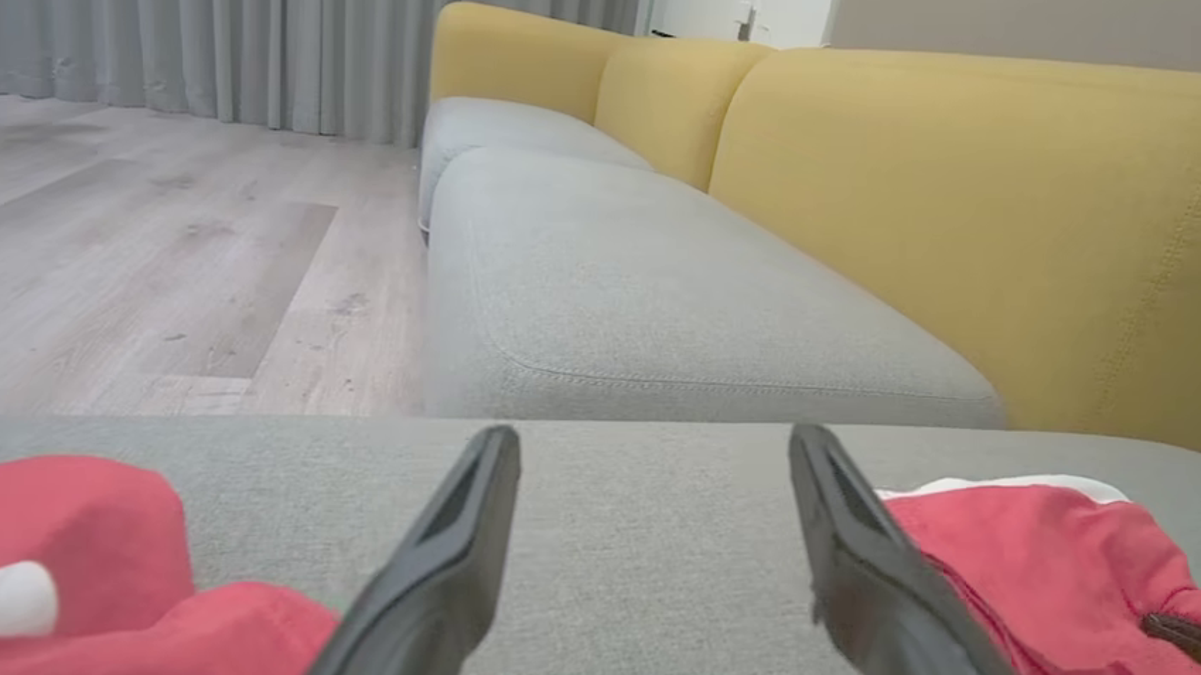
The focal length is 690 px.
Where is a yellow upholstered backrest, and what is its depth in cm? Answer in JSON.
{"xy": [1105, 217], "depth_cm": 67.8}
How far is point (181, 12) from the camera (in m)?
2.717
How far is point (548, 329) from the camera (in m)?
0.587
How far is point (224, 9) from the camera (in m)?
2.760
